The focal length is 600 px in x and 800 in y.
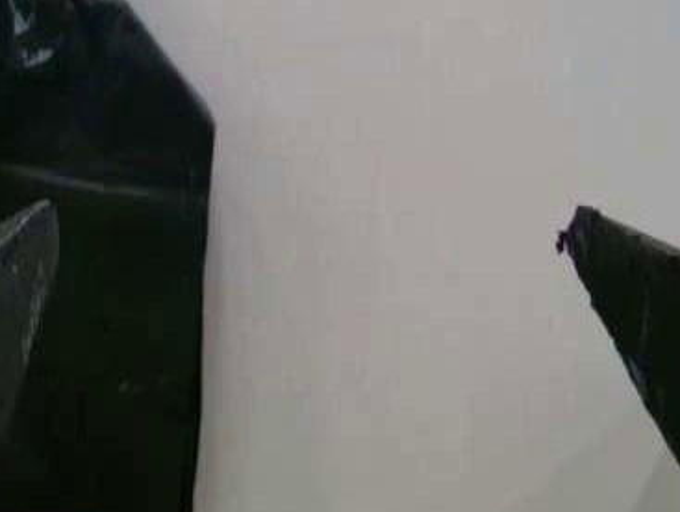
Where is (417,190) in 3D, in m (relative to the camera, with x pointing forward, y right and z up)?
(0.522, 0.063, 0.042)

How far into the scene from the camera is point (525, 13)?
51.3cm

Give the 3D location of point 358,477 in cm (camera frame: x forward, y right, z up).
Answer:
(55.8, 1.4, -14.9)

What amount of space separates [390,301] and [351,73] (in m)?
0.150

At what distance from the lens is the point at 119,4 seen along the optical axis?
0.405 metres

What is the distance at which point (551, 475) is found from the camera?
0.590m

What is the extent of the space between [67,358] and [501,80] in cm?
39.4

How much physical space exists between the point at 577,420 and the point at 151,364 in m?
0.383

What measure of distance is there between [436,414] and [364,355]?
0.258ft

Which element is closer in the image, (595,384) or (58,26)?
(58,26)

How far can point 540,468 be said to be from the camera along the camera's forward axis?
0.588 meters

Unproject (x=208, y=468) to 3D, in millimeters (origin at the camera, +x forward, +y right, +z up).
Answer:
(531, -118, -142)

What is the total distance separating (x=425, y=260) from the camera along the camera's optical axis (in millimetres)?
534

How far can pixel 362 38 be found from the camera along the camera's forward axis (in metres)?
0.492

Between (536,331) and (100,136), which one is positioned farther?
(536,331)

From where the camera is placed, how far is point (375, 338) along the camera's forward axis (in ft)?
1.766

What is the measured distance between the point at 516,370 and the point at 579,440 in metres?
0.081

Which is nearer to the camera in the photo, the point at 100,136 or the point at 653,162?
the point at 100,136

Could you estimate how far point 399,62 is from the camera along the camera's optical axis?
0.502 meters

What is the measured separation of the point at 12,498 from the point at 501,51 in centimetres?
50.2

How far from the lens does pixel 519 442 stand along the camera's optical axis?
57.9cm
